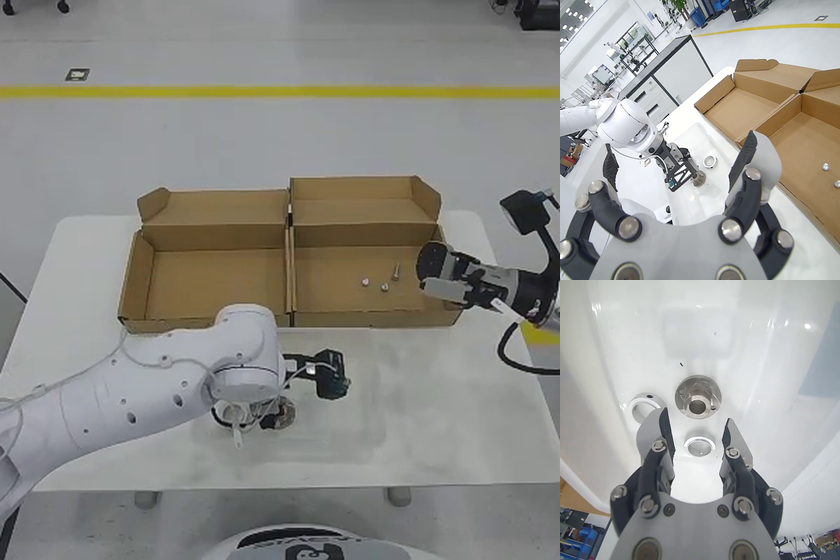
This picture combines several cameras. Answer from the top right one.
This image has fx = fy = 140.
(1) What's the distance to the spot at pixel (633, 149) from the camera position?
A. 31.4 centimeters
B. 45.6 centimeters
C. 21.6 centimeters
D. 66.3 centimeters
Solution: A
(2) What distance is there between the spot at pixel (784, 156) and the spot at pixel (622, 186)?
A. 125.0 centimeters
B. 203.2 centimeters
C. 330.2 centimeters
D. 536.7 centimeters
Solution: B
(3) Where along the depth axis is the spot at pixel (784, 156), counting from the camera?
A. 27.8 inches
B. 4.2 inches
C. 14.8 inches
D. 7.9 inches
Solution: C
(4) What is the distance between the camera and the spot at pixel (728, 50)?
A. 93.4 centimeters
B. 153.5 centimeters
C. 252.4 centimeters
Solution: C
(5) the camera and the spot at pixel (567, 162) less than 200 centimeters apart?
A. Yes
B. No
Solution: B
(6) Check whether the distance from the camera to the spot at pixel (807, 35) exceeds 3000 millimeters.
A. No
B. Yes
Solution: A
